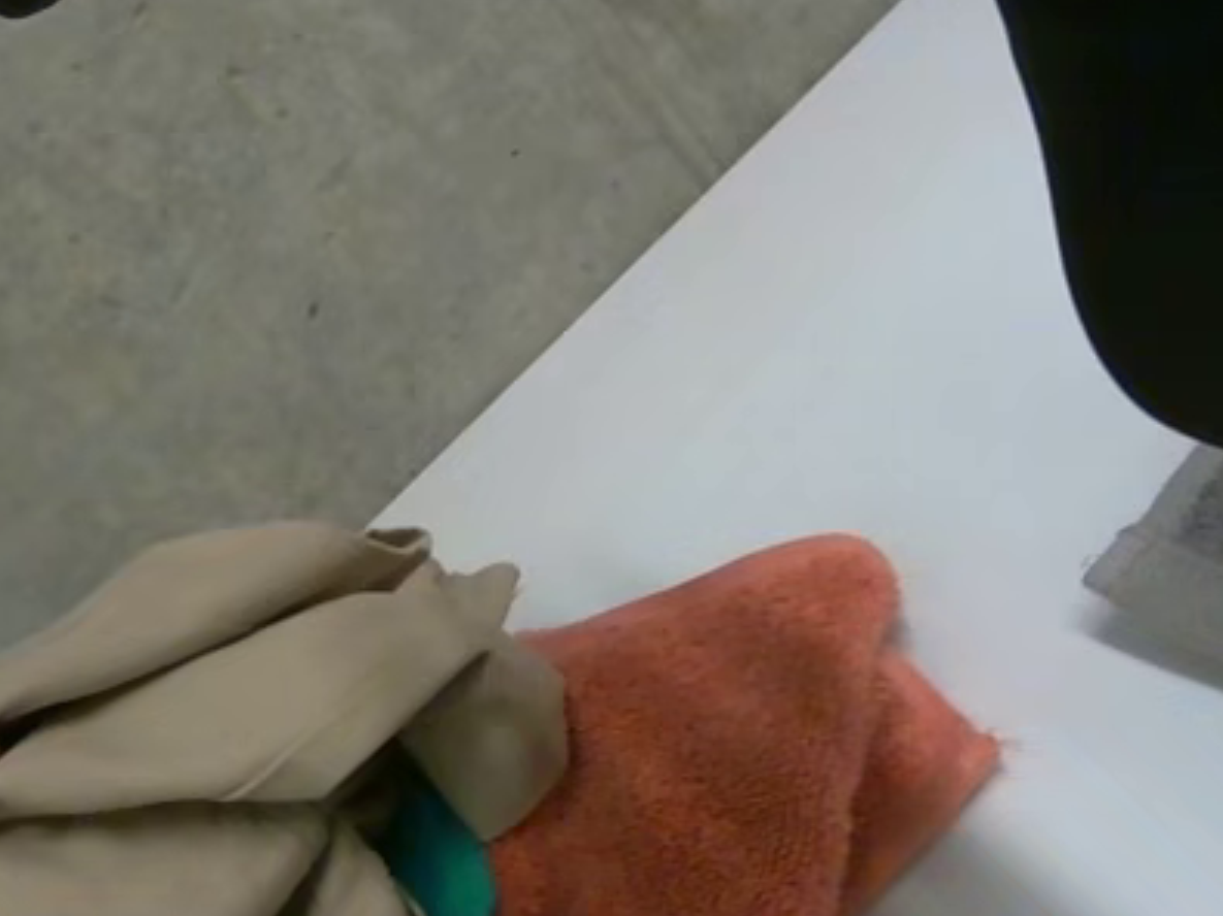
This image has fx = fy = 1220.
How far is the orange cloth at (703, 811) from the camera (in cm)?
27.4
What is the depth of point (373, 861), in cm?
28.4
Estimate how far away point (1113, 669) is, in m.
0.254
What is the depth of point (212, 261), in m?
0.587
